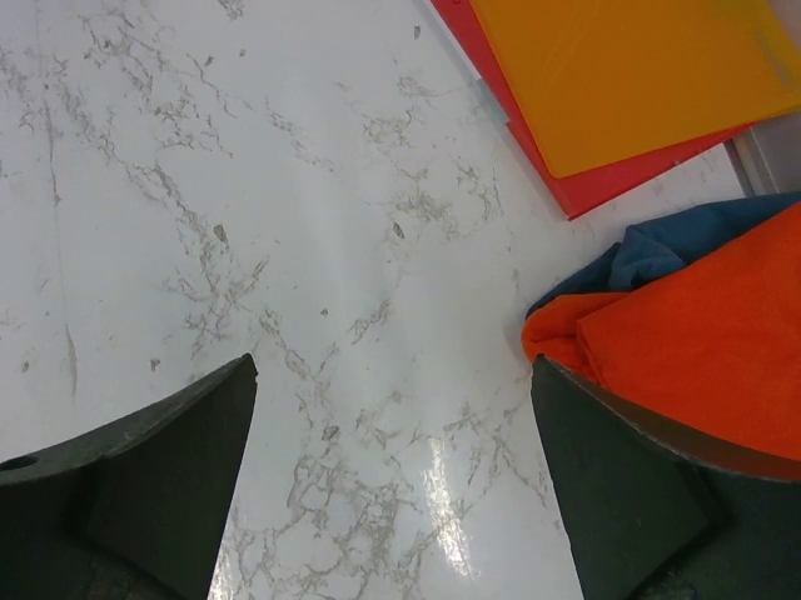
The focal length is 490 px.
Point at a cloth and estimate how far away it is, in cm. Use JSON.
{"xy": [660, 246], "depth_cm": 31.8}
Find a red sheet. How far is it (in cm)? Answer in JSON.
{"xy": [580, 193], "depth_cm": 35.4}
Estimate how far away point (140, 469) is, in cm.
8.4
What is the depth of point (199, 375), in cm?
32.9
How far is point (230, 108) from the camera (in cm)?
37.5
